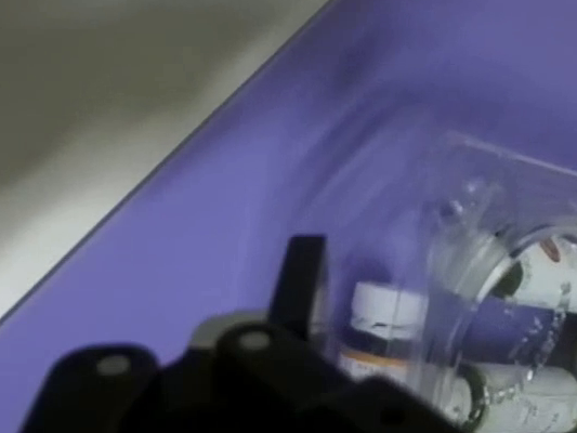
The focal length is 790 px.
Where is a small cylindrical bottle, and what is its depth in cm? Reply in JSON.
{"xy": [383, 331], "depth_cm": 23.9}
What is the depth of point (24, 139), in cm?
18.8
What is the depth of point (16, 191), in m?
0.187
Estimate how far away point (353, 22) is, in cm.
24.6
